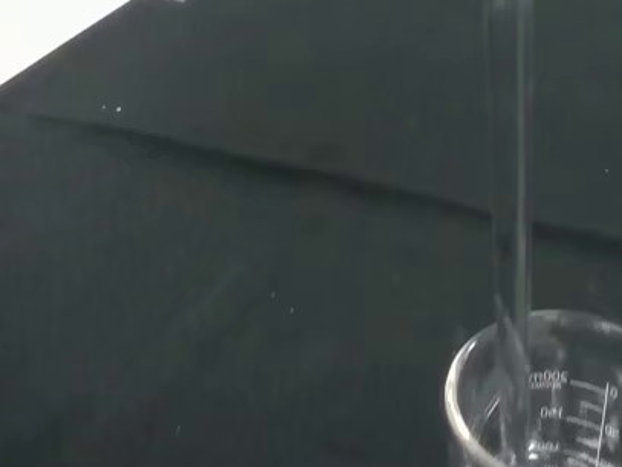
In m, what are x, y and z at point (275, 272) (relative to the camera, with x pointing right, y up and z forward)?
(-0.017, -0.019, 0.455)

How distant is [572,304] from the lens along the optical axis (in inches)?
16.43

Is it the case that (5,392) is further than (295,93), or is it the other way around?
(295,93)

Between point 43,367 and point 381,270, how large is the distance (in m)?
0.159

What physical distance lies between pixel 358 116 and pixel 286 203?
0.309ft

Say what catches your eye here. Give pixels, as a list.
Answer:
- glass rod (509, 168)

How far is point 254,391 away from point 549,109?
0.879ft

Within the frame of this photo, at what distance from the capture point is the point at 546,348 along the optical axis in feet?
0.924

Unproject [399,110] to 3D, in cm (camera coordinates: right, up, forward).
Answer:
(5.4, 7.5, 56.6)

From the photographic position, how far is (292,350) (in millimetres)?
412

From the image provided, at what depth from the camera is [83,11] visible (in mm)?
2616

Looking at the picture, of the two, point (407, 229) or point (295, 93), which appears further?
point (295, 93)

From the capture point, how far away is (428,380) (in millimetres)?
390

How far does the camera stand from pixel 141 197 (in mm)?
516

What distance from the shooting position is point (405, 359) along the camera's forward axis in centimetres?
40.1

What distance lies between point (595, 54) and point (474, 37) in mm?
82

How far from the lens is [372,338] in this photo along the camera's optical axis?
0.413 m
